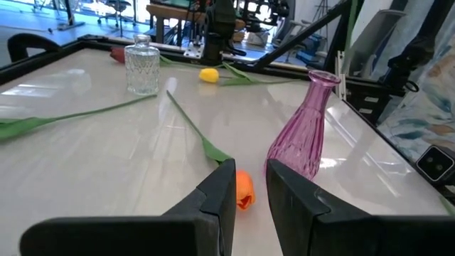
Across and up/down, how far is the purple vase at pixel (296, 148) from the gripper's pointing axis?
right 6.7 centimeters / down 5.7 centimeters
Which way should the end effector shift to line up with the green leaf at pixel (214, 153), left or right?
left
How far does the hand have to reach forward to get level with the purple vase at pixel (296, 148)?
15.1 centimeters
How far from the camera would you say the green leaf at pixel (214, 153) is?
31.9 centimeters
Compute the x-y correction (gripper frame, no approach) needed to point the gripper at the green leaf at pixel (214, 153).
left 3.2 centimeters / down 8.3 centimeters
